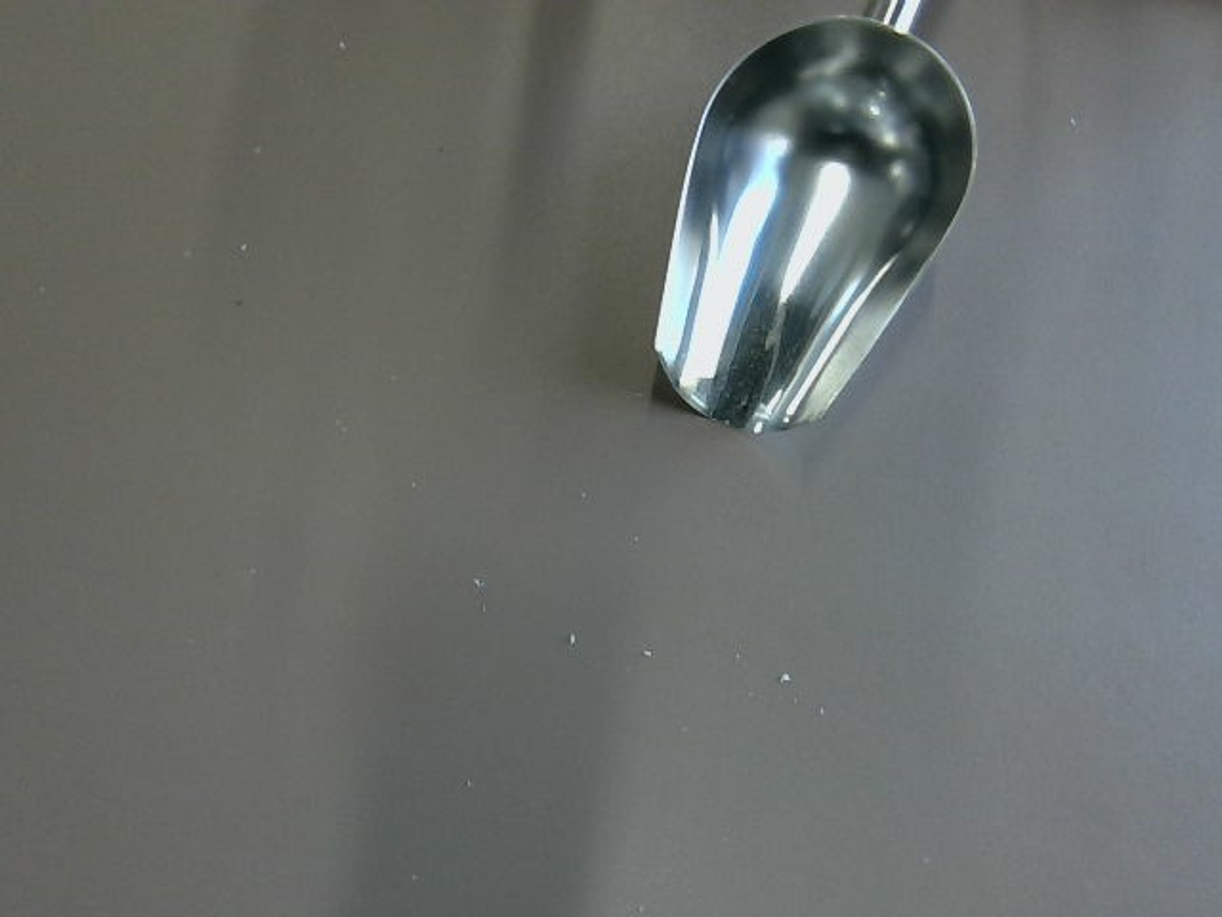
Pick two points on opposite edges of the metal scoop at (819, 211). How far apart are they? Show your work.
Real size ≈ 9.2 cm
Edge pixels: (695, 149), (924, 264)
Size in the image = sqrt((924 - 695)^2 + (264 - 149)^2) = 256 px
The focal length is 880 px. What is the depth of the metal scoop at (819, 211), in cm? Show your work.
Depth = focal length * real size / size in the image = 880 * 9.2 / 256 = 31.6 cm
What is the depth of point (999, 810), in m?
0.317
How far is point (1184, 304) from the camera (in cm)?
33.3
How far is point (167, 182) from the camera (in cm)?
36.9
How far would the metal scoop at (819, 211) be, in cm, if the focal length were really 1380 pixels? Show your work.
Depth = focal length * real size / size in the image = 1380 * 9.2 / 256 = 49.6 cm
